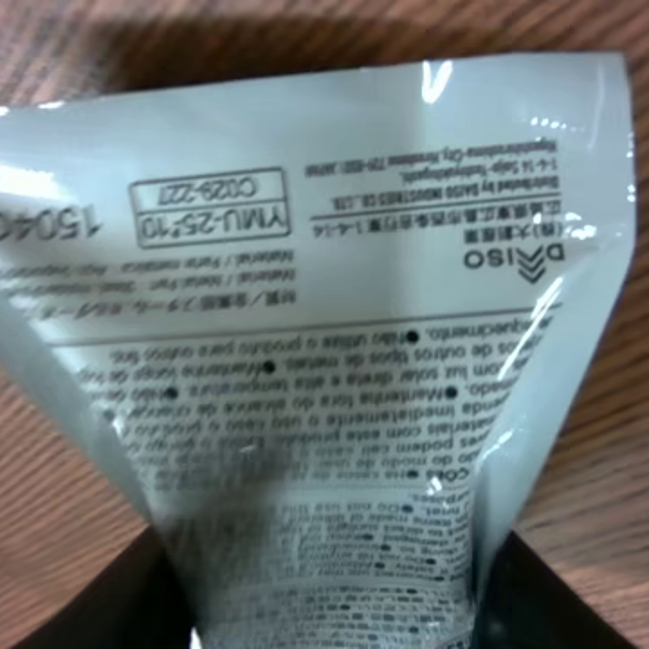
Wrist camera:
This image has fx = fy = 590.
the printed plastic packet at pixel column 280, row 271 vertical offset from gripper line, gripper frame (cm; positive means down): -5.0
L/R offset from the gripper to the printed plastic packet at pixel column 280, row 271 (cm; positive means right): -0.5
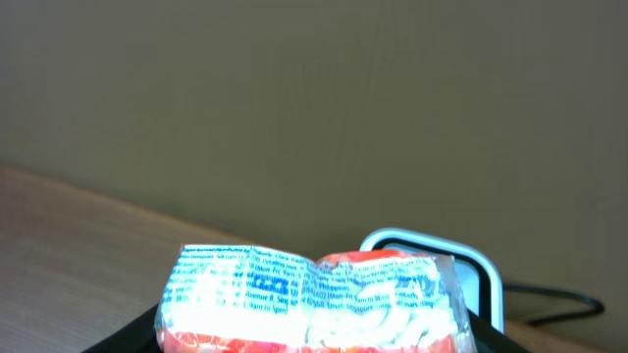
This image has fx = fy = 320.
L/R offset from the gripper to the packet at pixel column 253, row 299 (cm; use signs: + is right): -1.2
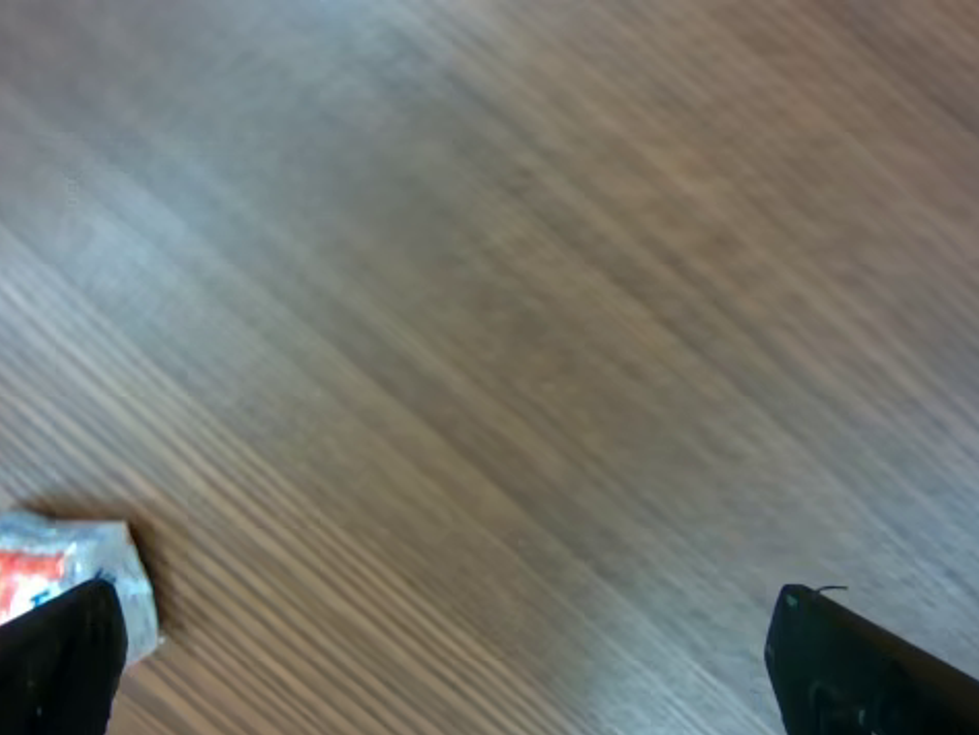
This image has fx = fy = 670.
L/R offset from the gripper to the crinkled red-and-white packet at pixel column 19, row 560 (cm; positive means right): -13.7
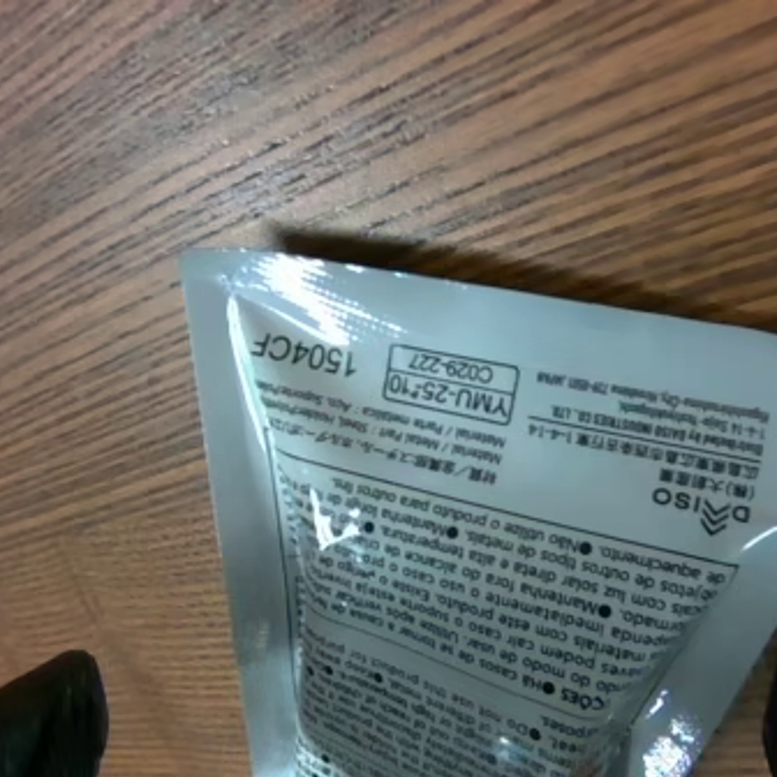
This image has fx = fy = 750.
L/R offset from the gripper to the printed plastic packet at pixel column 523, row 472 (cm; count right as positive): 1.0
